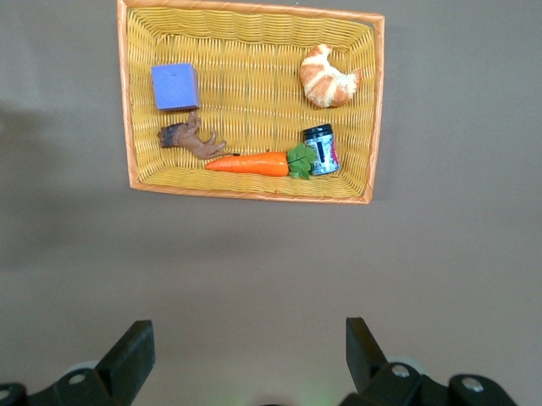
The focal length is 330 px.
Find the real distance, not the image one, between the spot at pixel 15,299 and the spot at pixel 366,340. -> Approximately 73.8 cm.
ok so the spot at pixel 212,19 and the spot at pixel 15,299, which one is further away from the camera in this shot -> The spot at pixel 15,299.
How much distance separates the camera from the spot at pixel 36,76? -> Approximately 55.1 cm.
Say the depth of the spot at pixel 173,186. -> Approximately 52.9 cm.
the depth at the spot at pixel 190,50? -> Approximately 54.0 cm.
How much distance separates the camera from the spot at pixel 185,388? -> Approximately 66.5 cm.
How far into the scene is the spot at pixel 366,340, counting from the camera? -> Approximately 12.5 cm.
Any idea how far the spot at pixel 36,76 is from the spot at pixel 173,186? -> Approximately 30.5 cm.
